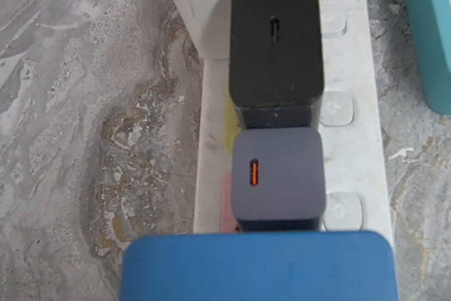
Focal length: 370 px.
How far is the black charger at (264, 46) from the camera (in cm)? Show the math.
Physical size ≈ 2.9 cm
Opposite edges: (230, 48), (321, 45)
Size in the image = sqrt((321 - 230)^2 + (48 - 45)^2) = 91 px
Depth = focal length * physical size / size in the image = 370 * 2.9 / 91 = 11.8 cm
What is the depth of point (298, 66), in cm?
11.2
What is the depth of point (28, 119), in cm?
21.8
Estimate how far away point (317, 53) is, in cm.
11.3
